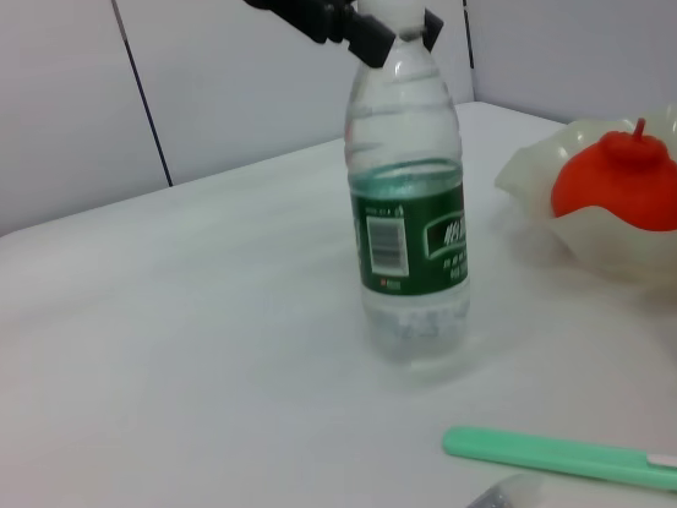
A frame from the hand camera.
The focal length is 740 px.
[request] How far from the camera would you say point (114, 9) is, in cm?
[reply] about 79.7 centimeters
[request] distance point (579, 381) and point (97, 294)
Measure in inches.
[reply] about 15.7 inches
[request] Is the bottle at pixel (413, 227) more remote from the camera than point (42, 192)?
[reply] no
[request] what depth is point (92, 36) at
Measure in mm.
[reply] about 798 millimeters
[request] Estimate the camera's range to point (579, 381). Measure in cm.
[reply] about 38.8 centimeters
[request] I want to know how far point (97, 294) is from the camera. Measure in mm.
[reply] about 618 millimeters
